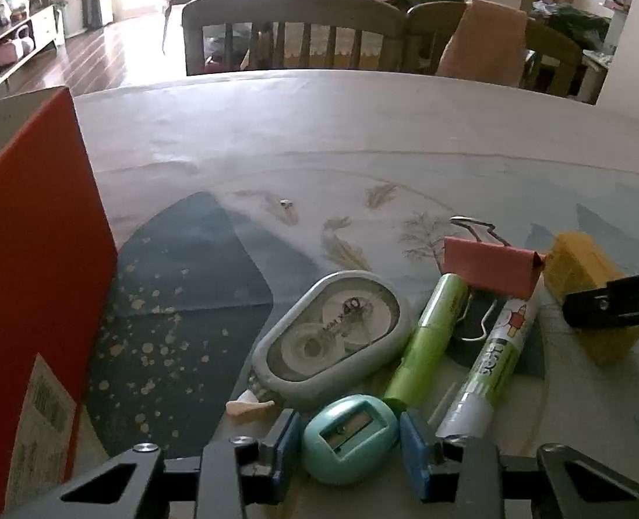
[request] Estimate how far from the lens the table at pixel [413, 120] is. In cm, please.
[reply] 38.2
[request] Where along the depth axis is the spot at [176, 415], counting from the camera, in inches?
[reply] 6.8
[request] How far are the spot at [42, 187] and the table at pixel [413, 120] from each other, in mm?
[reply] 319
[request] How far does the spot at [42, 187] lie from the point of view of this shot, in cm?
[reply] 14.8
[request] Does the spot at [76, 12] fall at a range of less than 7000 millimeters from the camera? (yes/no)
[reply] Yes
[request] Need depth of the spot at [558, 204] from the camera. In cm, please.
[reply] 30.4
